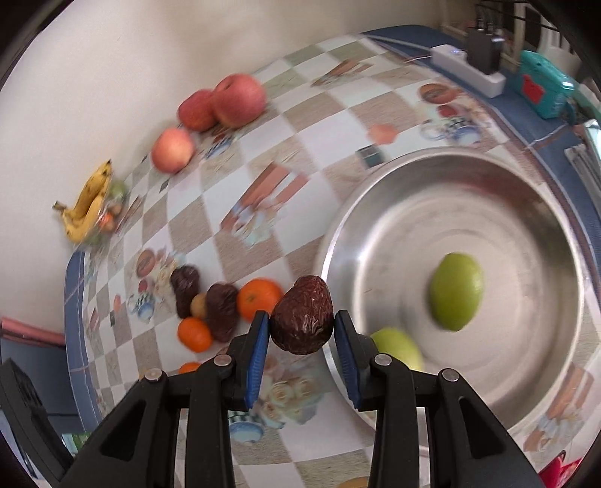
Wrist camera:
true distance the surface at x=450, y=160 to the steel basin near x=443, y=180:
2 cm
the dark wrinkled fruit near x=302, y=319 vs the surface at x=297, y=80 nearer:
the dark wrinkled fruit near x=302, y=319
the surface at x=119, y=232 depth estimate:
34 cm
